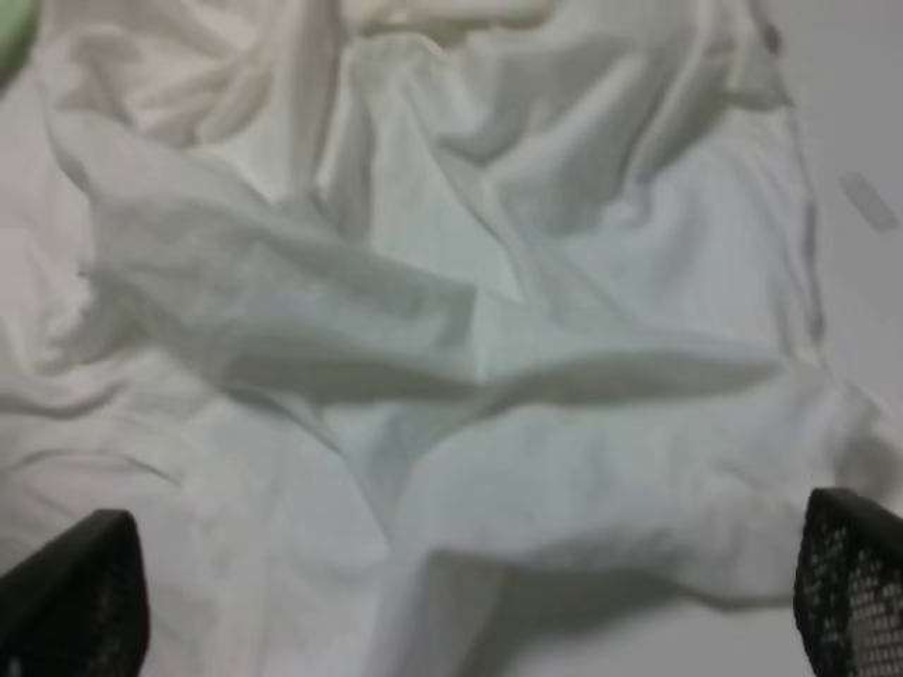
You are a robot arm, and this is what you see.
What's the straight-line gap from fingertip to the rumpled cloth at pixel [466, 323]?
A: 25.2 centimeters B: 7.8 centimeters C: 17.1 centimeters D: 11.6 centimeters
A
